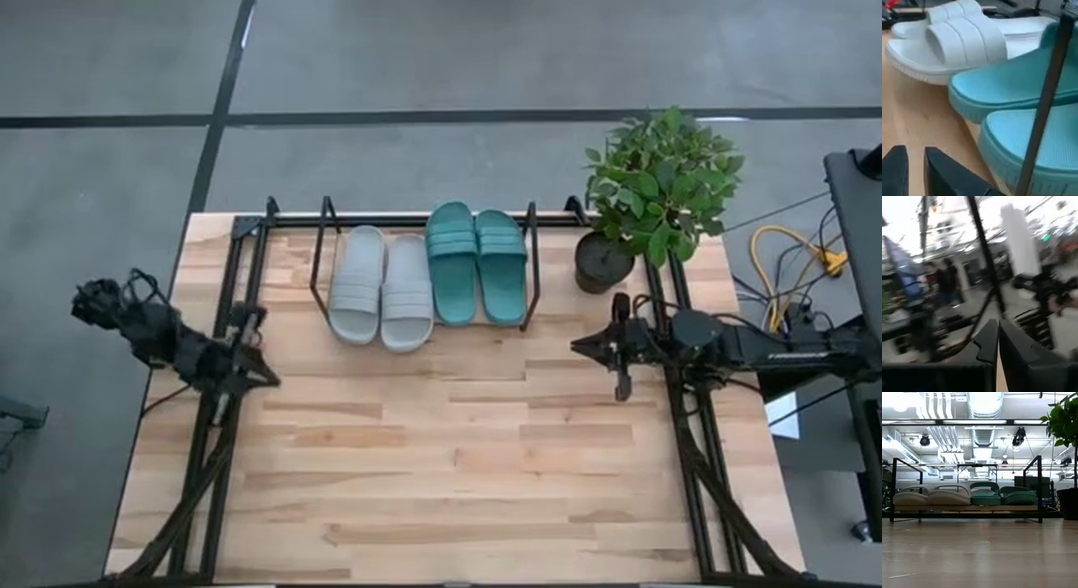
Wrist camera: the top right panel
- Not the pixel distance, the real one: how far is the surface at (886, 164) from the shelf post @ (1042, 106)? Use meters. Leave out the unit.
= 0.13
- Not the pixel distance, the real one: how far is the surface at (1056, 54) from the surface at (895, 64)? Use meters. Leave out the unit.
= 0.26
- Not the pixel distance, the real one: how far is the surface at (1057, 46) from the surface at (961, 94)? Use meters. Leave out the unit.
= 0.16
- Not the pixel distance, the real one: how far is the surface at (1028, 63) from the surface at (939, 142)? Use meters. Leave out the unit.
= 0.13
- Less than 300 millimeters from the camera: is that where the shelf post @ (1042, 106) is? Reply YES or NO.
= YES.
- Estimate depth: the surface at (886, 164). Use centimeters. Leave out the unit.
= 8
